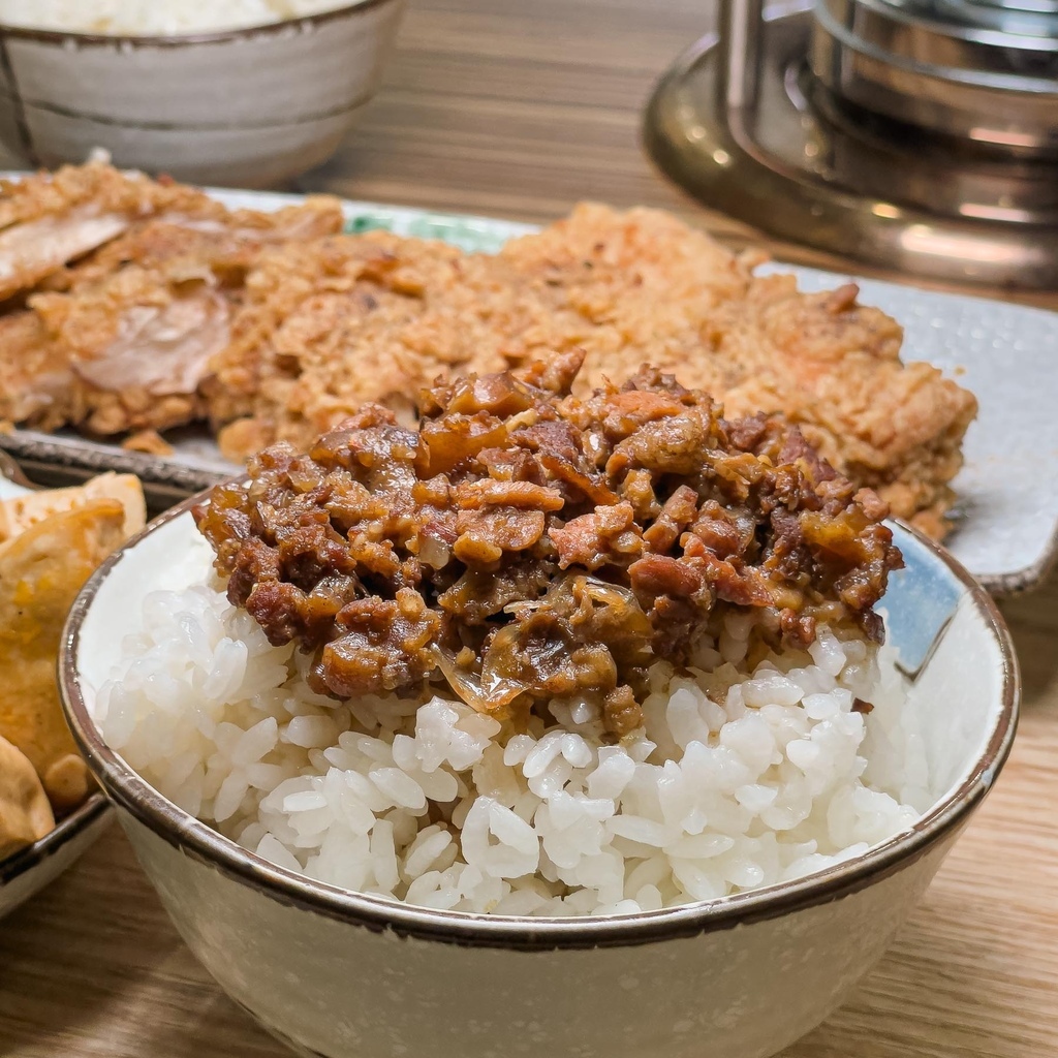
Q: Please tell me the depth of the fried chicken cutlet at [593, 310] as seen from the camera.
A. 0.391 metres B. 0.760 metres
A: A
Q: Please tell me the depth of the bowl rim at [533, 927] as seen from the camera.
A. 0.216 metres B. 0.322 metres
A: A
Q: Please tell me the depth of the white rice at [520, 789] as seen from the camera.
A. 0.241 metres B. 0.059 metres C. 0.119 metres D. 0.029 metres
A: A
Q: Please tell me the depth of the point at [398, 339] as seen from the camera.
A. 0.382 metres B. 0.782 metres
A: A
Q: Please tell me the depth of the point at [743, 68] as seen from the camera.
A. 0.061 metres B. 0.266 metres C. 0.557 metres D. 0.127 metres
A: C
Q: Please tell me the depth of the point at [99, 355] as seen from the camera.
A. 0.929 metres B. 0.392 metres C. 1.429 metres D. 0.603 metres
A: B
